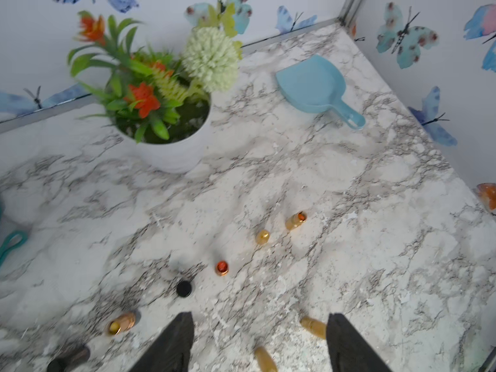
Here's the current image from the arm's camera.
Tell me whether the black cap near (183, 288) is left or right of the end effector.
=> left
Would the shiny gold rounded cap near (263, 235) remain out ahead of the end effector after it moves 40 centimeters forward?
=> No
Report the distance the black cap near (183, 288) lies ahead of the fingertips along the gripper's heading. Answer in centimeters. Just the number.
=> 13.4
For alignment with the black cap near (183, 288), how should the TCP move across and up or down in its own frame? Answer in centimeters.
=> left: 9.5, down: 13.0
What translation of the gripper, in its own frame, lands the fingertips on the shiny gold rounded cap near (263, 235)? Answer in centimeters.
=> right: 0.7, down: 10.5, forward: 20.4
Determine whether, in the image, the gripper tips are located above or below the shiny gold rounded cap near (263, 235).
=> Below
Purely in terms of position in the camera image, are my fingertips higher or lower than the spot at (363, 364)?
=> Higher
